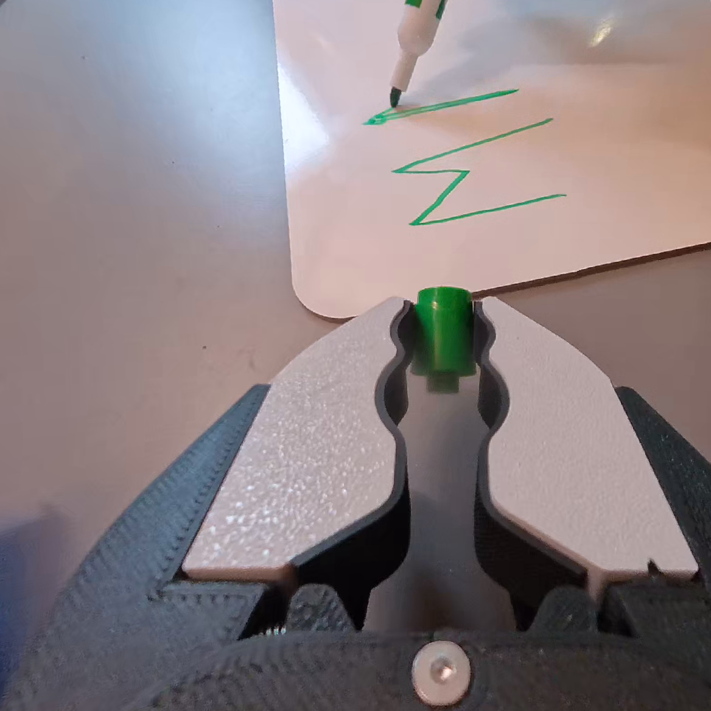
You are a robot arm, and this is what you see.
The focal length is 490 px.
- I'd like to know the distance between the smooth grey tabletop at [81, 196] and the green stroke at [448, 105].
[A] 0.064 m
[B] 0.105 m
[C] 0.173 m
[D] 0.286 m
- C
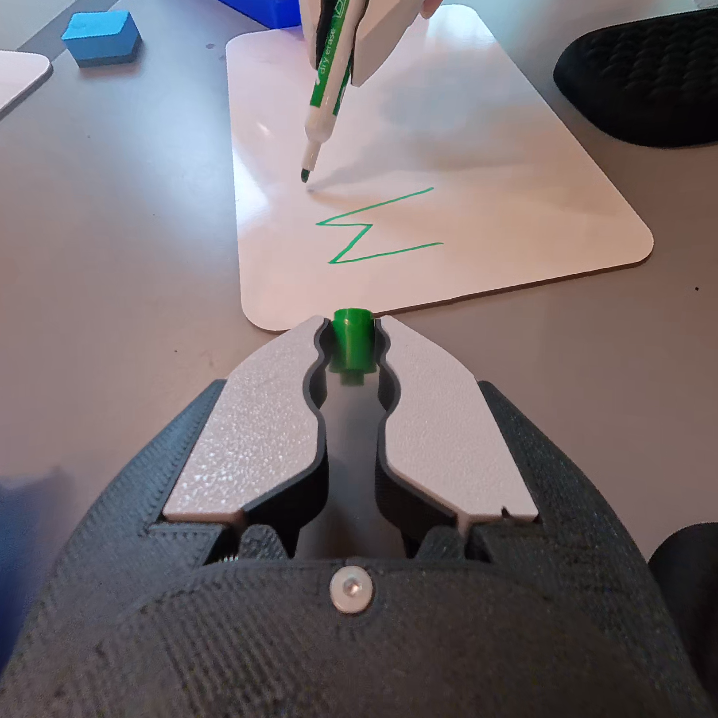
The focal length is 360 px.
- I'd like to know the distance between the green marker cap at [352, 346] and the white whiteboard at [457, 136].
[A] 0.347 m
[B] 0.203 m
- B
